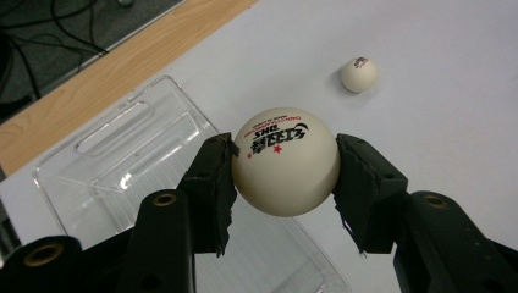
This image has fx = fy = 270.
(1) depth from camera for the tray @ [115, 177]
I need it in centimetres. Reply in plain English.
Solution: The distance from the camera to the tray @ [115, 177] is 31cm.
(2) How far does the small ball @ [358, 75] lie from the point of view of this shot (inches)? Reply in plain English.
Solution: The small ball @ [358, 75] is at a depth of 12in.
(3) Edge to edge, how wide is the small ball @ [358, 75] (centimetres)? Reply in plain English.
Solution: The real width of the small ball @ [358, 75] is roughly 4cm.
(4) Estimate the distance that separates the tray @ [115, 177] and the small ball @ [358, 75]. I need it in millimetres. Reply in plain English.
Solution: Straight-line distance, the tray @ [115, 177] to the small ball @ [358, 75]: 303mm.
